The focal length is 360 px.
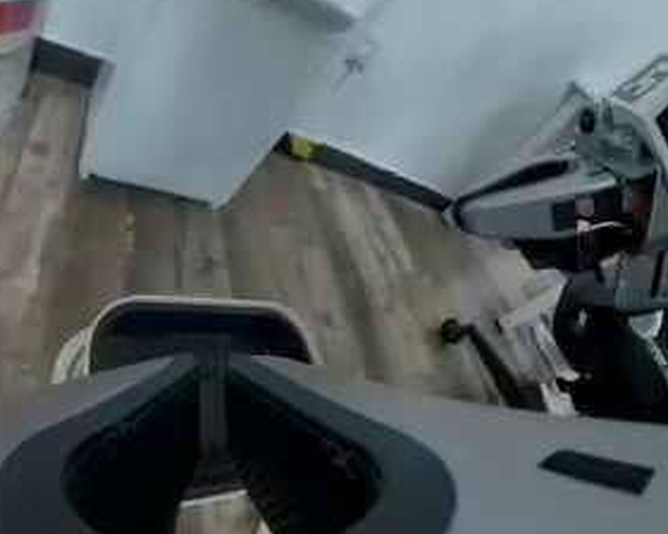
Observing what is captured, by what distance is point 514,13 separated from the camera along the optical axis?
2.780ft

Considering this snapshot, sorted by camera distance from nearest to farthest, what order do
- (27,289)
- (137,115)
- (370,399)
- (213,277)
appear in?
1. (370,399)
2. (27,289)
3. (137,115)
4. (213,277)

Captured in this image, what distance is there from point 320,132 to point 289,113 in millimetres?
479

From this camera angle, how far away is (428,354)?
97.6cm

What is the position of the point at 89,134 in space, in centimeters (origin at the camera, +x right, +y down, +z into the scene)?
(-37.4, -19.8, 44.3)

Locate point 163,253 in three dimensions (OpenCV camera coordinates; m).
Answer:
(-0.279, -0.013, 0.557)

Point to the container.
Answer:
(163,318)

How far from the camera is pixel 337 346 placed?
0.755 m

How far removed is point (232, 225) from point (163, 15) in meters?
0.443

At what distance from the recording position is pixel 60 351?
0.374m

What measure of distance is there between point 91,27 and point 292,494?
79.8 centimetres

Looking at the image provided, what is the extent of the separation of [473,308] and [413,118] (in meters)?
0.676

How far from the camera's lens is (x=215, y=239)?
0.658 meters

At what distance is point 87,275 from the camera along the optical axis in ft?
1.446

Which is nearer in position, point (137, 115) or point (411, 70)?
point (137, 115)

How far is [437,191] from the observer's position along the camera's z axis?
56.85 inches

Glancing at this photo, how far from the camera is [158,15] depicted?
31.7cm

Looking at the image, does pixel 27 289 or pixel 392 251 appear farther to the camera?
pixel 392 251
